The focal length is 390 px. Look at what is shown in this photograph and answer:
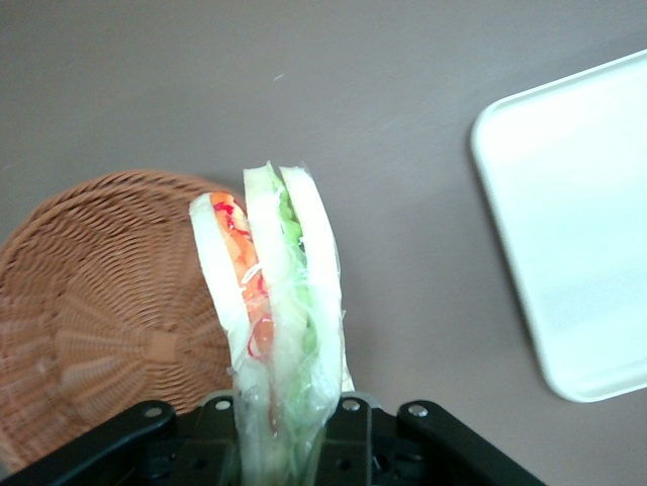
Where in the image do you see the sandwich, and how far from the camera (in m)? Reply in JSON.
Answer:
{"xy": [271, 304], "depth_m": 0.130}

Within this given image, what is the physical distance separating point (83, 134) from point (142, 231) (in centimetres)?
11.0

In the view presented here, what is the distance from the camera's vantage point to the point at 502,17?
334 mm

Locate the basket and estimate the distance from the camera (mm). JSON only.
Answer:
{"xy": [101, 314], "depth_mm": 346}

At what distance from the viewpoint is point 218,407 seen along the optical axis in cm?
11.6

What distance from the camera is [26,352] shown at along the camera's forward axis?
337mm

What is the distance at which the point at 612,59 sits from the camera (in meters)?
0.330

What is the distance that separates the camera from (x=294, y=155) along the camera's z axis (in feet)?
1.139

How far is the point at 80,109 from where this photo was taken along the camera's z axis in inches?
14.03

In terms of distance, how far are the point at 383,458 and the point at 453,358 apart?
262 mm

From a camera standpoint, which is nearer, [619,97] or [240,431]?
[240,431]

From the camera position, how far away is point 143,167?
35.5 cm

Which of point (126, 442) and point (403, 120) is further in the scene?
point (403, 120)

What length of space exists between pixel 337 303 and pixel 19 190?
376 millimetres

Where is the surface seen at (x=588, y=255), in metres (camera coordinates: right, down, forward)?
(0.225, 0.006, 0.333)

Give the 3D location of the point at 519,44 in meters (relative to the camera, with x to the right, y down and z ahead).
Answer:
(0.165, -0.175, 0.334)

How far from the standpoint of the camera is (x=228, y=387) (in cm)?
34.1

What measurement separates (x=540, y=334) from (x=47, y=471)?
35.2 cm

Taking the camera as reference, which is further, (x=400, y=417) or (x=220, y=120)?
(x=220, y=120)
